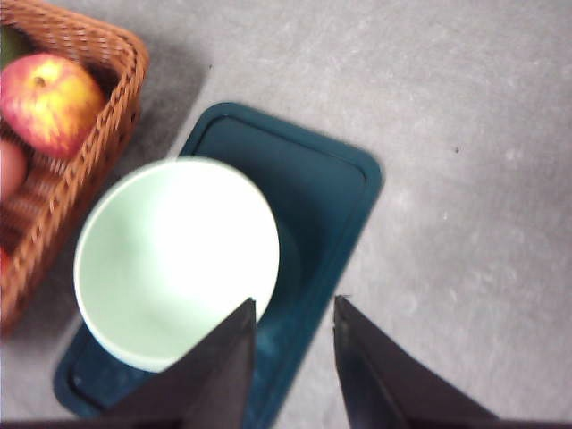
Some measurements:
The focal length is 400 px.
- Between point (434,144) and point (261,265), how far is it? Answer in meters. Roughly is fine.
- 0.17 meters.
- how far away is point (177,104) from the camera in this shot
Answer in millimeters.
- 359 millimeters.
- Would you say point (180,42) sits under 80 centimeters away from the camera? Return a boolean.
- True
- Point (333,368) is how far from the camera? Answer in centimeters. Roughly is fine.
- 28 centimeters.
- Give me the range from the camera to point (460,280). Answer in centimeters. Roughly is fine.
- 29 centimeters.
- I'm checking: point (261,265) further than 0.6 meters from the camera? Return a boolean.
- False
